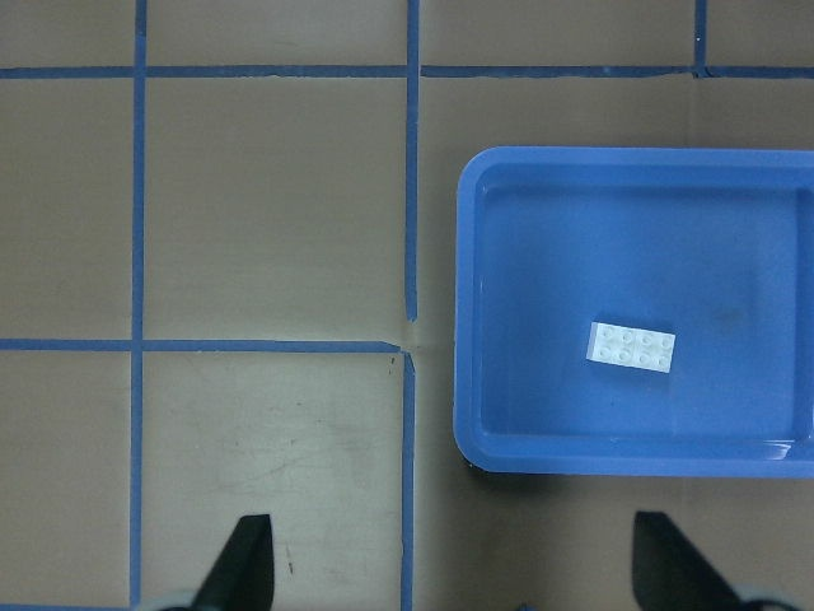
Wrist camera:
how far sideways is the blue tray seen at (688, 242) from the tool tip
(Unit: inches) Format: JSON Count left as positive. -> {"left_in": -8.8}
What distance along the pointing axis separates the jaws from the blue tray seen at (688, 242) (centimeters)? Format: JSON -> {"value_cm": 35.7}
